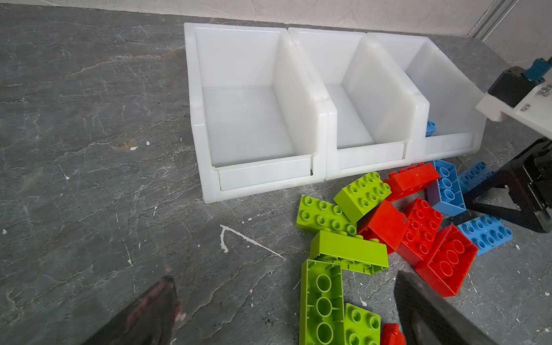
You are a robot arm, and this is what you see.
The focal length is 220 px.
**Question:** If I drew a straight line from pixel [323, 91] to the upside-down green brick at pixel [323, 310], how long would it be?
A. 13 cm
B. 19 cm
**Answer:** B

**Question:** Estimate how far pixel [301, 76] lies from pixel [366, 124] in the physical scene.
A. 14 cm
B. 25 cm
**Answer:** A

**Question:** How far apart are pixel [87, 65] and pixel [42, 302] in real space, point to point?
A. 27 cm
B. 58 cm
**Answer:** A

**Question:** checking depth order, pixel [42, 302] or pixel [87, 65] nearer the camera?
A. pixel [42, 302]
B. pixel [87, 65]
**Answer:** A

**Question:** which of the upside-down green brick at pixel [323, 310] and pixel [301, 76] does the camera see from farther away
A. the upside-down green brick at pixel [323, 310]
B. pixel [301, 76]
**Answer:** B

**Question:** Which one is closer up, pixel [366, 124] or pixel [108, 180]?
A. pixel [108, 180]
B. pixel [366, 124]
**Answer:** A

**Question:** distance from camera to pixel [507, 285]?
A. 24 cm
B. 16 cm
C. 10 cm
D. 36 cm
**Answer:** A

